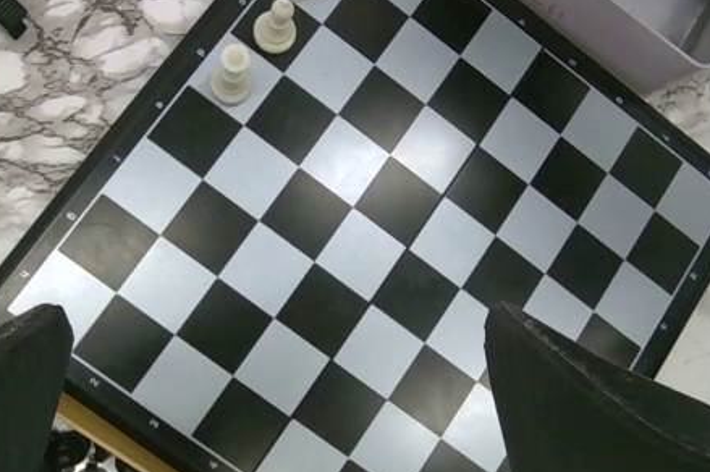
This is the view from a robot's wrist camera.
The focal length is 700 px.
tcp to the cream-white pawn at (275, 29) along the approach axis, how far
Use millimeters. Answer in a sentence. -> Along the gripper's pointing direction, the cream-white pawn at (275, 29) lies ahead of the fingertips by 190 millimeters.
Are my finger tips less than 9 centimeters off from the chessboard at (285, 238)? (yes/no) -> No
